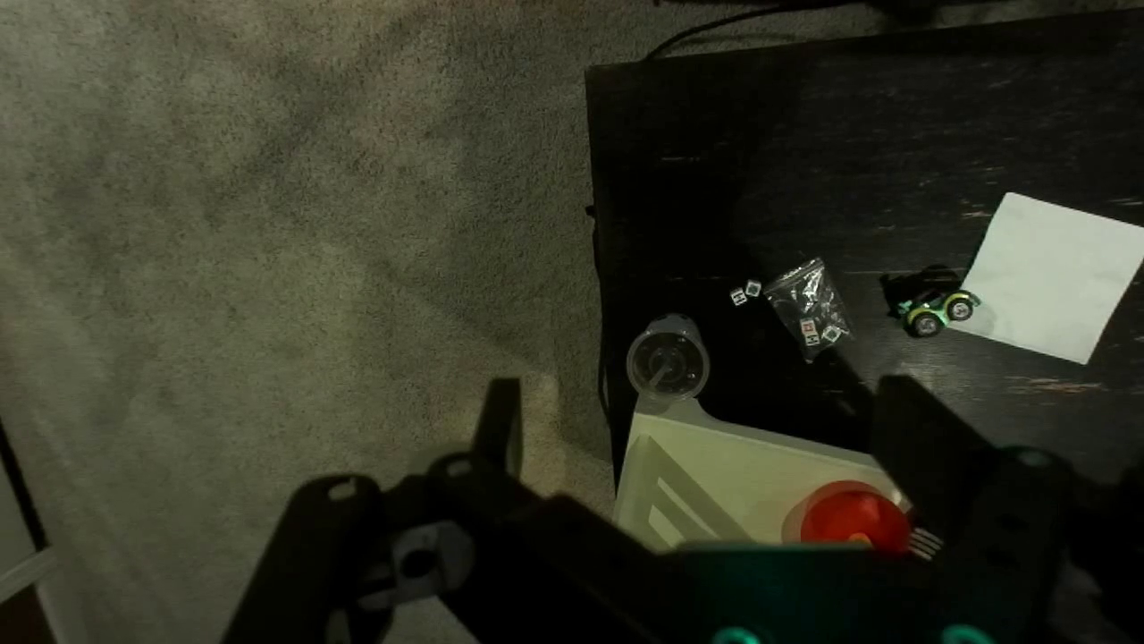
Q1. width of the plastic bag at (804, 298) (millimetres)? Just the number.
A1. 72

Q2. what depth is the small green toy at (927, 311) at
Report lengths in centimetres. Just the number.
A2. 74.0

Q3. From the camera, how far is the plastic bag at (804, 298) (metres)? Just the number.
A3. 0.813

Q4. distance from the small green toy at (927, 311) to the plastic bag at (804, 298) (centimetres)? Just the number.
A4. 13.5

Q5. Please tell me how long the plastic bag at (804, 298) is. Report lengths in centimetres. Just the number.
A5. 10.7

